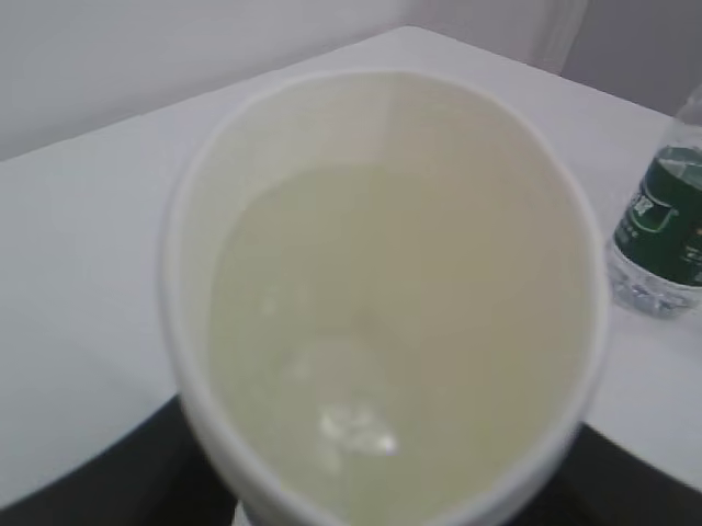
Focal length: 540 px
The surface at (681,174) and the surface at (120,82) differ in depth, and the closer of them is the surface at (681,174).
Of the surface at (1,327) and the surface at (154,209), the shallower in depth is the surface at (1,327).
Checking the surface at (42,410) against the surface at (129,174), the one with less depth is the surface at (42,410).
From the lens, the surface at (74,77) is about 336 millimeters away.
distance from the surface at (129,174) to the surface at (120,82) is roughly 92 millimeters
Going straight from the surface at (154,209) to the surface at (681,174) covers 267 millimeters.
